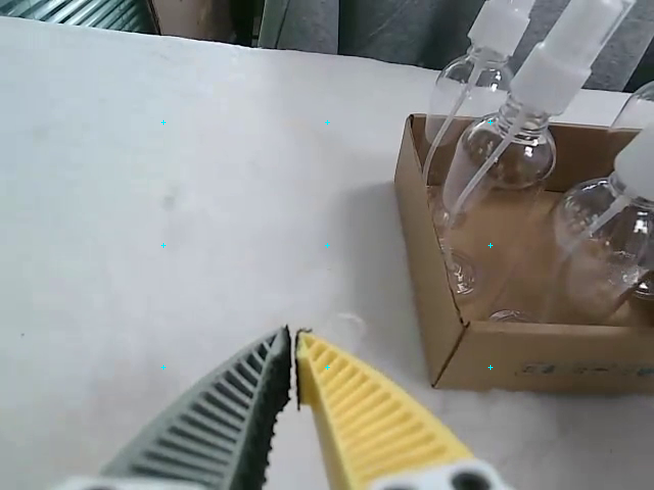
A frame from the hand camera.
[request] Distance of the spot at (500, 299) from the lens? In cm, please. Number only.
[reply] 24.4
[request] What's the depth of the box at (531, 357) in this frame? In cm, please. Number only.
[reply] 19.0
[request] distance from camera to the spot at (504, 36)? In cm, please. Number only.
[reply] 20.4
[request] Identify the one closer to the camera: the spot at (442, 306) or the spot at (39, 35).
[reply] spot at (442, 306)
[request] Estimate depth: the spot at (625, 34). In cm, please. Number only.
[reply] 41.4
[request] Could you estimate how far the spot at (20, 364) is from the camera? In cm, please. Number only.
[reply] 20.1
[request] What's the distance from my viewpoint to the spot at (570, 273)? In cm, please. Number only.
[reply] 18.1
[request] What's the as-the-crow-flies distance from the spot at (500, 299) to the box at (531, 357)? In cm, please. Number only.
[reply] 5.8
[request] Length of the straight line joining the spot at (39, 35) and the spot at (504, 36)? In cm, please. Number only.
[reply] 39.6
